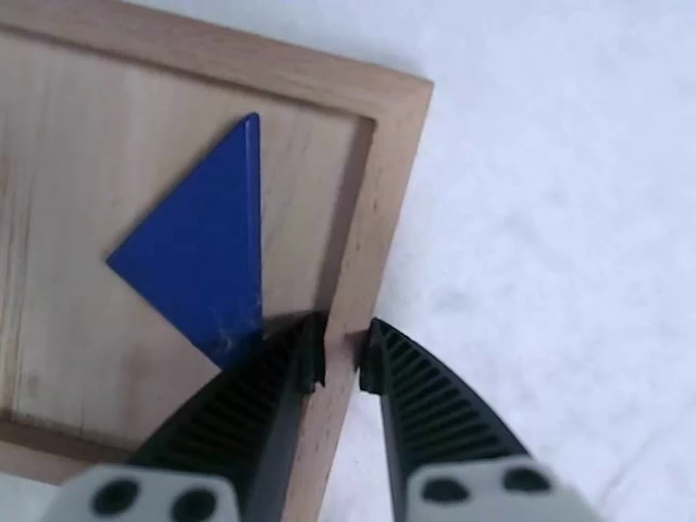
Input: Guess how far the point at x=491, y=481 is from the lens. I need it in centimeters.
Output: 7.6
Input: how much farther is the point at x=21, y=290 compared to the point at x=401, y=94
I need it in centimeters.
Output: 2.4
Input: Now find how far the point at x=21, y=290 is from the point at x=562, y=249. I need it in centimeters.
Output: 14.1
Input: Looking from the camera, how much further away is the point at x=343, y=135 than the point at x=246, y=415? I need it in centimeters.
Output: 2.2
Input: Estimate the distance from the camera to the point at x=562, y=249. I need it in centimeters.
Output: 12.5
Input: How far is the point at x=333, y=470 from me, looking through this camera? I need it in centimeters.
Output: 14.8
